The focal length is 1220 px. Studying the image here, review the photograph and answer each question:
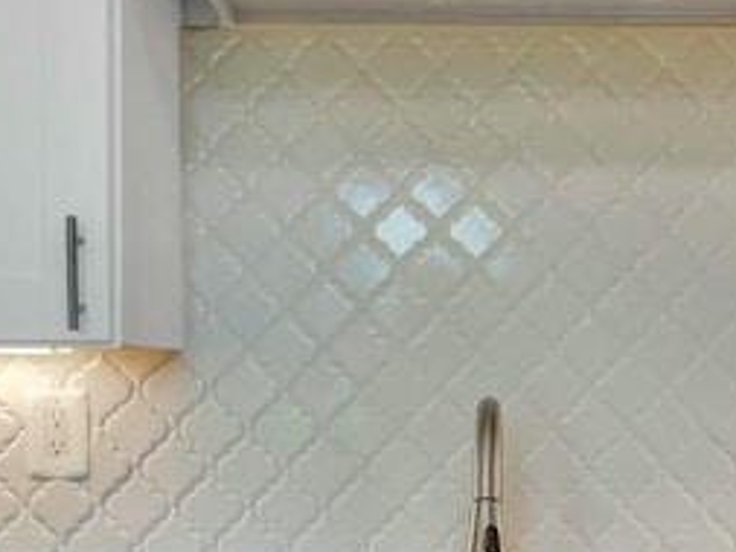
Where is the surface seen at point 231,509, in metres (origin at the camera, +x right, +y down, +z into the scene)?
(-0.18, 0.31, 1.62)

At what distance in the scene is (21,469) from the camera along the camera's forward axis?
164 cm

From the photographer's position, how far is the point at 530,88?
1606mm

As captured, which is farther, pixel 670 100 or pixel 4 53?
pixel 670 100

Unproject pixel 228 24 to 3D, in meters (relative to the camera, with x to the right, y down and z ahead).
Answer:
(-0.18, -0.32, 1.61)

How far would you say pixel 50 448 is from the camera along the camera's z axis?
163 cm

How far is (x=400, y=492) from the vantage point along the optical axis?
1605 millimetres

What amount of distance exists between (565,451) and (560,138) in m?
0.41

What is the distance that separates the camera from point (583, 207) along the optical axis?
1596mm

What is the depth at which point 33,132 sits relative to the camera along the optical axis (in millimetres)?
1319

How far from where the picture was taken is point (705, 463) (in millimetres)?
1571

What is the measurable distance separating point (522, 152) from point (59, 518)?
78cm

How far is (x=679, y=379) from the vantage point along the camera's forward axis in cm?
158

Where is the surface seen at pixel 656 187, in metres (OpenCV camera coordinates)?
(0.38, -0.12, 1.59)

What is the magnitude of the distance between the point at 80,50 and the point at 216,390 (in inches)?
19.9

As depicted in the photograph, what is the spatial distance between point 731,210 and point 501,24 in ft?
1.28

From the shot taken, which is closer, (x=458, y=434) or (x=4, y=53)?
(x=4, y=53)

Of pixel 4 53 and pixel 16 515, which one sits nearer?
pixel 4 53

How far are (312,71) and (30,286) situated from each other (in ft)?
1.67

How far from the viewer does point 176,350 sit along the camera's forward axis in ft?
5.34

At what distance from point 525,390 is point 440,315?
0.15m
